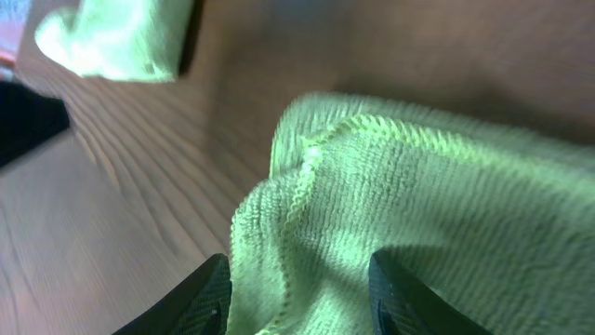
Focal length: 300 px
> Specify the displacement of the fingertips to the green cloth seen at [437, 185], resolved along the gripper's left-right, up-down and forward-back axes. (in cm) Format: JSON Count right and down and forward as positive.
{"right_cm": 5, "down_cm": -2, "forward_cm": 2}
